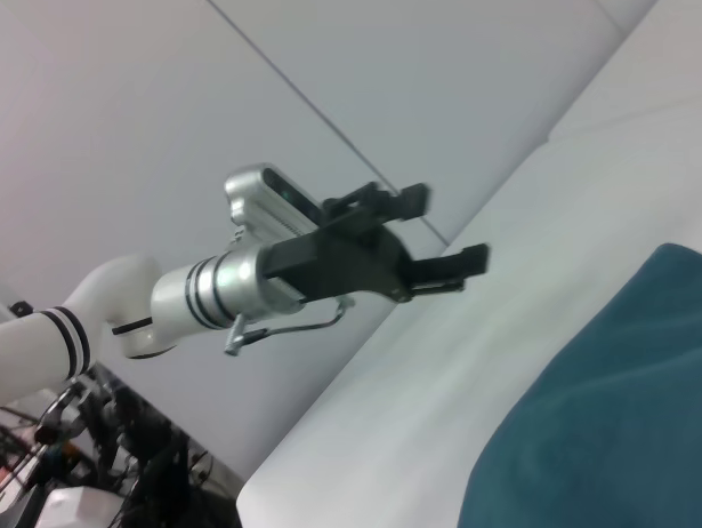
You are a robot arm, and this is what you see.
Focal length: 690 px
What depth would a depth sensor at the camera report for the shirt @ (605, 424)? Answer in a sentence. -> Looking through the camera, the shirt @ (605, 424) is about 35.8 cm away.
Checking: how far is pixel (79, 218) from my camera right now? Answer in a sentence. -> The camera is separated from pixel (79, 218) by 82.9 cm.
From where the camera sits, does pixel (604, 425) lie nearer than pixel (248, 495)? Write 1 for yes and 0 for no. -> 1
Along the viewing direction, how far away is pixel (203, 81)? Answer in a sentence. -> As far as I can tell, pixel (203, 81) is 85.6 cm from the camera.
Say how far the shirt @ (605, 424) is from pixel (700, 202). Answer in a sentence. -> The actual distance between the shirt @ (605, 424) and pixel (700, 202) is close to 23.9 cm.
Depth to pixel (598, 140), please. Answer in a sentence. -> The camera is separated from pixel (598, 140) by 78.1 cm.
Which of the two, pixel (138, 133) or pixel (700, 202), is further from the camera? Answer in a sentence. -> In terms of distance to the camera, between pixel (138, 133) and pixel (700, 202) the larger belongs to pixel (138, 133).
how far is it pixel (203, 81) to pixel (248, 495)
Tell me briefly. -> Straight-line distance, pixel (203, 81) to pixel (248, 495): 50.5 cm.
